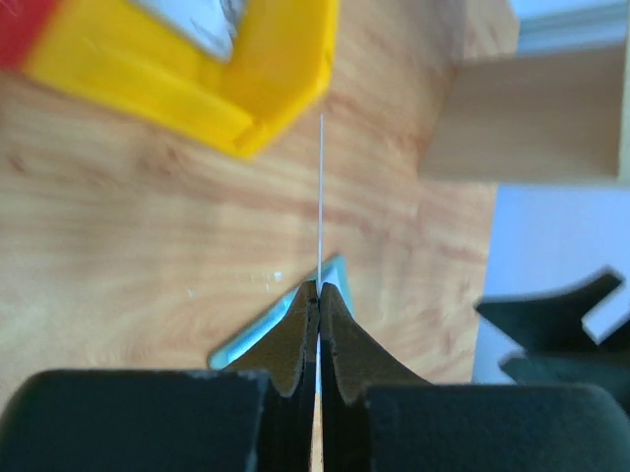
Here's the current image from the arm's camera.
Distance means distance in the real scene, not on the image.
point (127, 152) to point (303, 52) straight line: 10.7 cm
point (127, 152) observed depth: 22.5 cm
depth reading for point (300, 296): 12.6 cm
